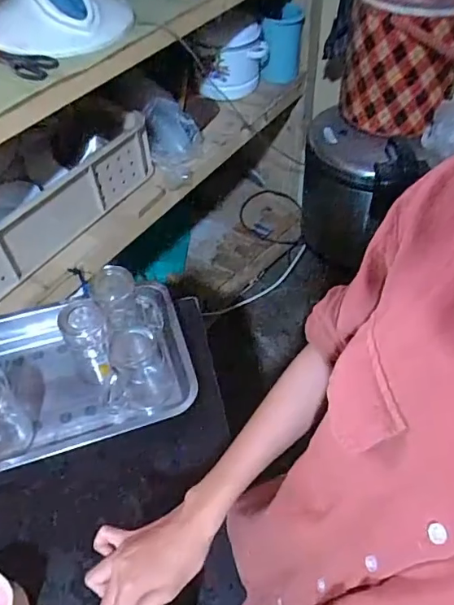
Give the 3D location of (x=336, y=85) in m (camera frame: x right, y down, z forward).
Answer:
(0.376, -0.745, 1.673)

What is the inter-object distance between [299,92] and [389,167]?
0.56 metres

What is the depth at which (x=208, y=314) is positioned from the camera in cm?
152.8

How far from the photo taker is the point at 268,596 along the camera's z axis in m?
0.47

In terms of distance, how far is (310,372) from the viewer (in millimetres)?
504

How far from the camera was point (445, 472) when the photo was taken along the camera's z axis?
262mm

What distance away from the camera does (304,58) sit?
1548 millimetres

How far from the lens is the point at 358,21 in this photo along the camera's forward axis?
1163 millimetres

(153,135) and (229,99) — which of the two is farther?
(229,99)

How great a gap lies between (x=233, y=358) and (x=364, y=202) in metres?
0.63

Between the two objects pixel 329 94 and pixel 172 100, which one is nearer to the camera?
pixel 172 100

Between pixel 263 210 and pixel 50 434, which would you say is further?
pixel 263 210

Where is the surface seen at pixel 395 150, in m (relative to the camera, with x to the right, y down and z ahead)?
(0.405, -0.367, 1.169)

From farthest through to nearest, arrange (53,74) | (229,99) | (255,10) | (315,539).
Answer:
1. (229,99)
2. (255,10)
3. (53,74)
4. (315,539)

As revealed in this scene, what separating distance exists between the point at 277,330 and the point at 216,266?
0.31 m

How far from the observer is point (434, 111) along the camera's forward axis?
1200 millimetres

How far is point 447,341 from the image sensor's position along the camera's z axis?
0.875ft

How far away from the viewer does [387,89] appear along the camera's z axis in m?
1.17

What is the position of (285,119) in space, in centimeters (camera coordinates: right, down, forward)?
(19.9, -61.9, 164.5)

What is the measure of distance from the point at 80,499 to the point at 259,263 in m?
1.20

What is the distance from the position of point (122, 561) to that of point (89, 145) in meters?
0.83

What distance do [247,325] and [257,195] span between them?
513mm

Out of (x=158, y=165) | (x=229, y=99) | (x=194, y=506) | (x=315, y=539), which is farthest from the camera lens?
(x=229, y=99)
